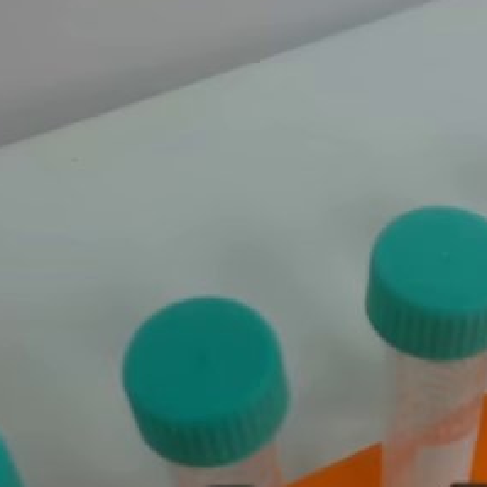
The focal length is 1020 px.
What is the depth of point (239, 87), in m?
0.352
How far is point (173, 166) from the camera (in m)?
0.329
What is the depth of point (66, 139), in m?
0.338
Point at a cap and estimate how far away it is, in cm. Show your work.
Location: (203, 366)
Edge pixels: (180, 303), (233, 461)
Apparent size = √((233 - 180)² + (461 - 303)²) = 167 px
True size ≈ 2.1 cm
Distance = focal length · true size / apparent size = 1020 · 2.1 / 167 = 12.8 cm
